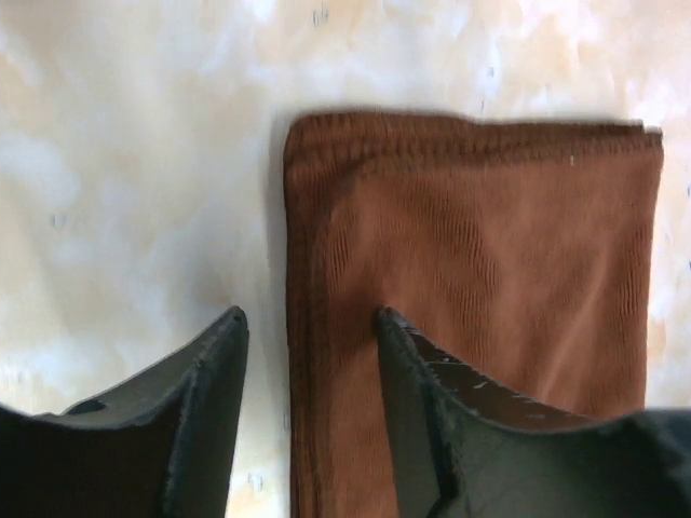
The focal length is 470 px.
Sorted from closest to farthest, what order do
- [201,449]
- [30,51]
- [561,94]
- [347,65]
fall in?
[201,449] → [30,51] → [347,65] → [561,94]

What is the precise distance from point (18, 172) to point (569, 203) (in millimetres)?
184

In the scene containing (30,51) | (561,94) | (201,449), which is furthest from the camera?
(561,94)

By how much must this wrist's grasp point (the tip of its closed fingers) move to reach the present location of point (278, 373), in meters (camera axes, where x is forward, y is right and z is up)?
(0.009, -0.012, -0.020)

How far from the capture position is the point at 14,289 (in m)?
0.126

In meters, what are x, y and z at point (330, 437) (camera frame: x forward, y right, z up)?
(0.159, -0.005, -0.061)

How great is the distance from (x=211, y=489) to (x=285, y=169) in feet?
0.305

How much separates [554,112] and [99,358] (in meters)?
0.183

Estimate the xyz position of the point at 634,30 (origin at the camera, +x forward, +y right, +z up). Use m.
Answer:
(0.191, 0.113, 0.090)

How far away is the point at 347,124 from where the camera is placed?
149mm

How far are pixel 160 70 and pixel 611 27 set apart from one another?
17.0 cm

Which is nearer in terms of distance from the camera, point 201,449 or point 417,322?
point 201,449

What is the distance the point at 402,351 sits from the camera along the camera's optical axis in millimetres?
108

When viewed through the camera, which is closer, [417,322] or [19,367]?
[19,367]

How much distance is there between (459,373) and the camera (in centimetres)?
9.4

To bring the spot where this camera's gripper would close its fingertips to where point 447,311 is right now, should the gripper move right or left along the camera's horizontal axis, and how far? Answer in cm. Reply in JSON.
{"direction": "right", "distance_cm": 4.7}

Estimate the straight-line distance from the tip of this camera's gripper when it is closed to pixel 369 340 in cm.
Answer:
2.3

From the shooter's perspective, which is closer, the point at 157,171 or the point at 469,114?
the point at 157,171

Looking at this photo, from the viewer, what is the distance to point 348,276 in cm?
15.2

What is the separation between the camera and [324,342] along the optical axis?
152 mm

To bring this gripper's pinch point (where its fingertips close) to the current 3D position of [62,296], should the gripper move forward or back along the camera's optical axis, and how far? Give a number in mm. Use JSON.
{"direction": "back", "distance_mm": 18}

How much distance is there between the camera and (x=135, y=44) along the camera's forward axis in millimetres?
128

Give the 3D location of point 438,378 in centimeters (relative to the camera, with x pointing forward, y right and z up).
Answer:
(9.0, 1.8, -2.3)

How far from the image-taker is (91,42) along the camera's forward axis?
0.407ft

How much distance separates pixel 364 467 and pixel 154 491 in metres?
0.121

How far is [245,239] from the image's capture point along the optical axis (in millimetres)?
148

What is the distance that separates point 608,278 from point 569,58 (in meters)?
0.088
